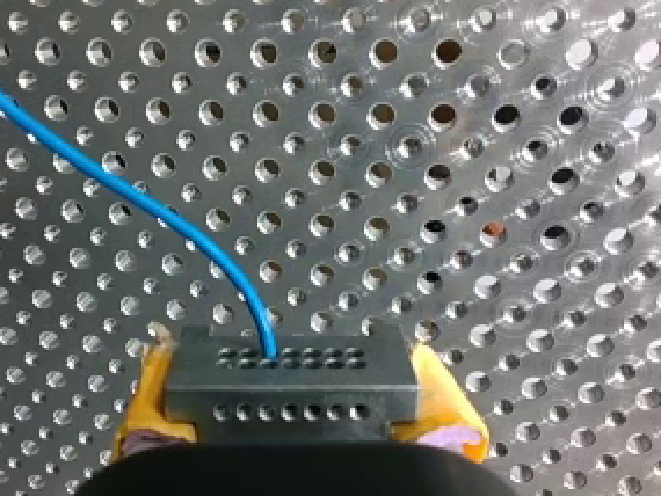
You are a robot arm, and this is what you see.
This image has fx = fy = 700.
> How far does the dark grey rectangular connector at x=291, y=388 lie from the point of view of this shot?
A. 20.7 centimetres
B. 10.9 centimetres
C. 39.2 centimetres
B. 10.9 centimetres
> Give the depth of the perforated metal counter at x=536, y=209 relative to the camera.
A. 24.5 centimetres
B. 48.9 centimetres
A. 24.5 centimetres
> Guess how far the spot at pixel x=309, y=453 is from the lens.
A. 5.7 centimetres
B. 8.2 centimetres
B. 8.2 centimetres
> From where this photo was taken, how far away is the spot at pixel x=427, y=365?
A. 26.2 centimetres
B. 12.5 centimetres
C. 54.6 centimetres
B. 12.5 centimetres
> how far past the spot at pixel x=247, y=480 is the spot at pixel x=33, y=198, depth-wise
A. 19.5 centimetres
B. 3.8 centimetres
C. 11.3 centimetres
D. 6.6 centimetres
A. 19.5 centimetres
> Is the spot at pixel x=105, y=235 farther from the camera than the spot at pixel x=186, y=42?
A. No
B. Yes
B. Yes
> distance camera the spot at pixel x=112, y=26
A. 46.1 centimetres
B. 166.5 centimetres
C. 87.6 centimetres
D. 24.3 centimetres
D. 24.3 centimetres
